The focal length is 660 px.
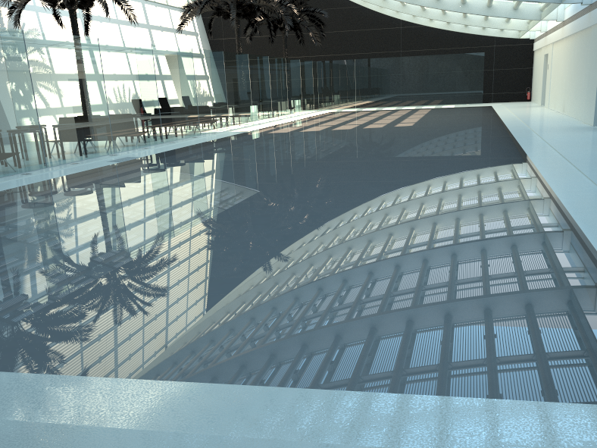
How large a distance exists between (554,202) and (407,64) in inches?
1237

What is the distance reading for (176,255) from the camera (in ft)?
20.3

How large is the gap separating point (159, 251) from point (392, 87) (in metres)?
33.6

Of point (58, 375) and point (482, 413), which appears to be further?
point (58, 375)

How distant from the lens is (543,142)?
14842mm

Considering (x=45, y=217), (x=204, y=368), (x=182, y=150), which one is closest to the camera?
(x=204, y=368)

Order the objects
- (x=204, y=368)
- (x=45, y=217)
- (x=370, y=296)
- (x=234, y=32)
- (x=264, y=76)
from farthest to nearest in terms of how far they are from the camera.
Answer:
(x=234, y=32), (x=264, y=76), (x=45, y=217), (x=370, y=296), (x=204, y=368)

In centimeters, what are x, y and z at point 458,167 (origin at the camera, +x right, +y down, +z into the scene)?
(272, -94, 1141)

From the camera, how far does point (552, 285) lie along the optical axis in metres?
4.68

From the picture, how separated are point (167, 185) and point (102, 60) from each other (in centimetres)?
692

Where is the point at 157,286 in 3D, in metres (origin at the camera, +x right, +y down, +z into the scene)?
(-1.10, 0.49, 5.17)

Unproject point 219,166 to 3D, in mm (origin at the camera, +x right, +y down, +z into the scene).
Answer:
(-1561, -1112, 13419)

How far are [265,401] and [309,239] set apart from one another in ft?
11.7

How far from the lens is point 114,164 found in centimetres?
1470

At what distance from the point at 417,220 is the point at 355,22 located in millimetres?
34288

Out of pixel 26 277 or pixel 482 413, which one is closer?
pixel 482 413

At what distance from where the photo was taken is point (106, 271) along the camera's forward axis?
5.72 meters

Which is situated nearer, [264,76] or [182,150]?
[182,150]

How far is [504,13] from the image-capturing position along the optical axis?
25.8 m

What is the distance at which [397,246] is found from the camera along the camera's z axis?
607 cm

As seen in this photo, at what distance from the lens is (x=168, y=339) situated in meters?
4.02

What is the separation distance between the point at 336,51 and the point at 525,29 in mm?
12022

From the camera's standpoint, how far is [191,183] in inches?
436
